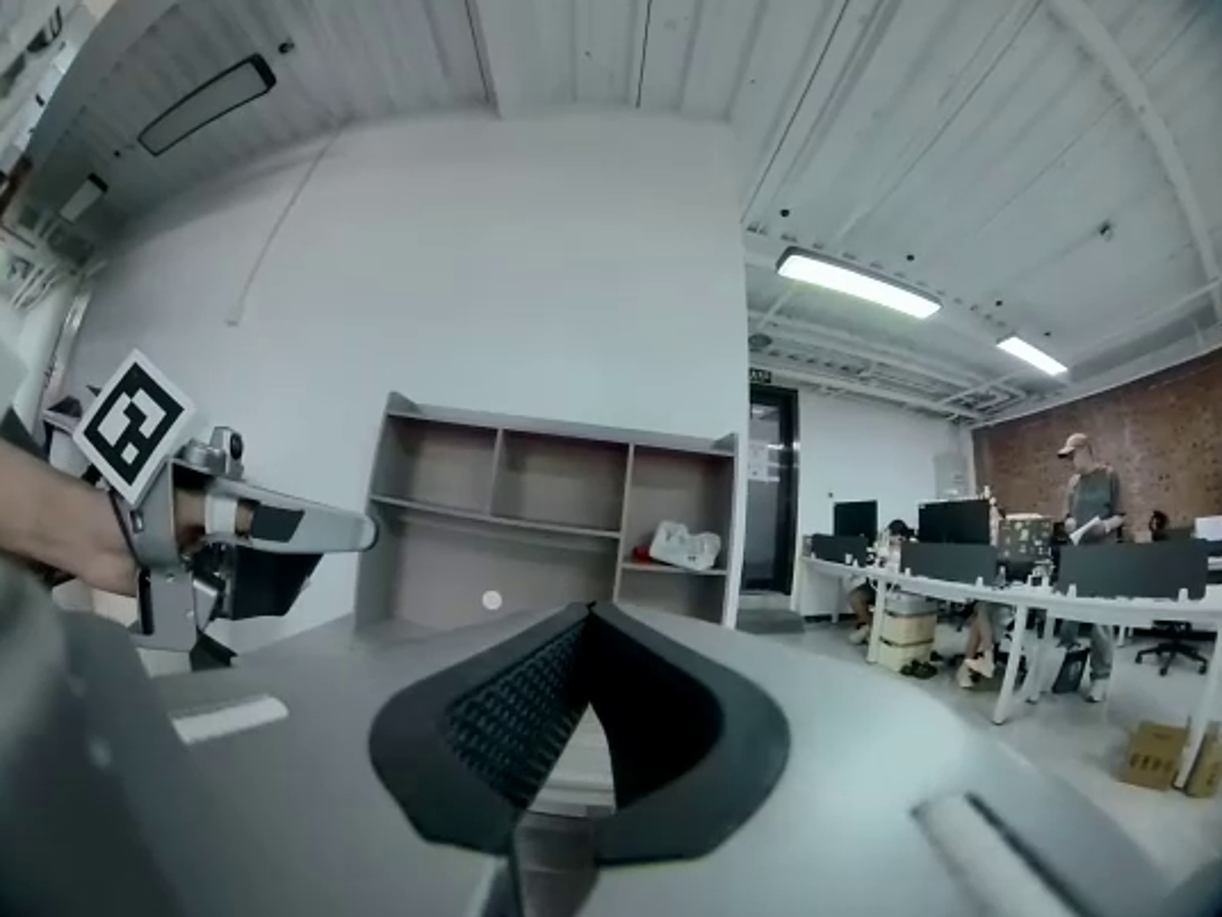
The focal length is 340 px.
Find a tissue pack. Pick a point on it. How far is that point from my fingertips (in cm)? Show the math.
Where the fingertips would meet: pixel (578, 600), depth ≈ 10.7 cm
Tissue pack: pixel (685, 546), depth ≈ 75.3 cm
Forward = object depth - fingertip depth = 75.3 - 10.7 = 64.6 cm
Right of the fingertips ≈ 20.1 cm
Down from the fingertips ≈ 19.3 cm
Distance = √(forward² + right² + down²) = √(64.6² + 20.1² + 19.3²) = 70.4 cm
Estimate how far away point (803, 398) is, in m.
3.741
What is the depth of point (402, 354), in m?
0.941
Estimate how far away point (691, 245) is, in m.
1.053
